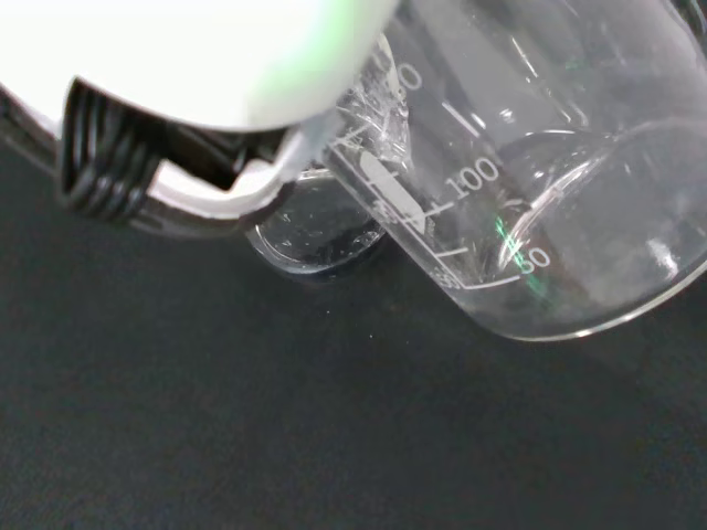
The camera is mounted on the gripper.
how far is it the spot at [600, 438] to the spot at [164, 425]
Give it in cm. As the crow flies, the spot at [600, 438] to the spot at [164, 425] is 16.4 cm.
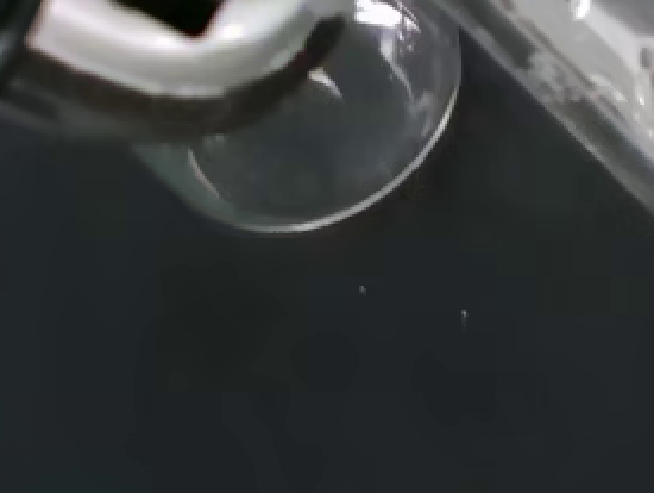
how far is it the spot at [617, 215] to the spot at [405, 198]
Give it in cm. As the crow flies, the spot at [617, 215] to the spot at [405, 198] is 4.0 cm.
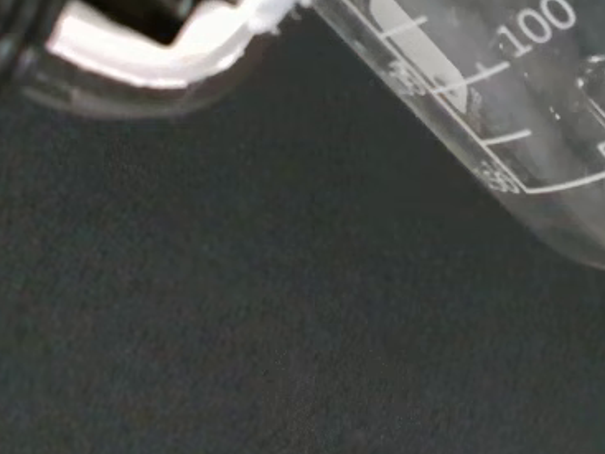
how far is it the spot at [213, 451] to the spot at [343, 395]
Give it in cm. As the crow flies, the spot at [213, 451] to the spot at [343, 395] is 4.0 cm.
